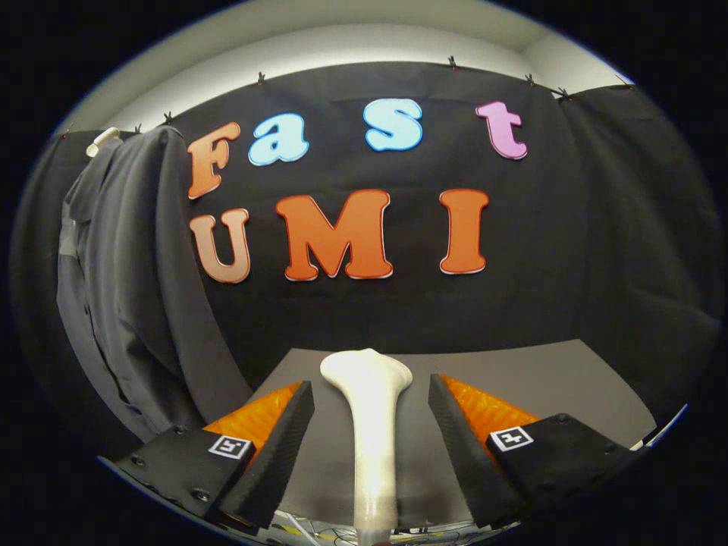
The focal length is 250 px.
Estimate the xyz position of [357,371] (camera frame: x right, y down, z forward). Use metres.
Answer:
(-0.008, 0.136, 0.277)

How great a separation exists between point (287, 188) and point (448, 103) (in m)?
0.693

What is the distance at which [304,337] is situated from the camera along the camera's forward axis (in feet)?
3.107

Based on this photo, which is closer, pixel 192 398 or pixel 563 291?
pixel 192 398

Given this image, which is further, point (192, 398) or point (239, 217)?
point (239, 217)

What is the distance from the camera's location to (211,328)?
240mm

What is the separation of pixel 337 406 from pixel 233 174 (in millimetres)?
928

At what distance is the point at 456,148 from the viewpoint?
2.322 ft

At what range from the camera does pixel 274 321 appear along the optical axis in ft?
3.064

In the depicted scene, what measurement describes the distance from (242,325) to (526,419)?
1076 millimetres

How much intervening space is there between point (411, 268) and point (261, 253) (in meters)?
0.541

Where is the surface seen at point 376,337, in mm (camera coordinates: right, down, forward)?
(48, 285, 922)

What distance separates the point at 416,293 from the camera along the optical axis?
2.823 ft

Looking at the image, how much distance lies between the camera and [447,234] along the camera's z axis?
79.3cm

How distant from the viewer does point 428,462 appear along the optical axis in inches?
6.56

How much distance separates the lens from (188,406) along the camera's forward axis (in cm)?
19.7

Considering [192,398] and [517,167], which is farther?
[517,167]
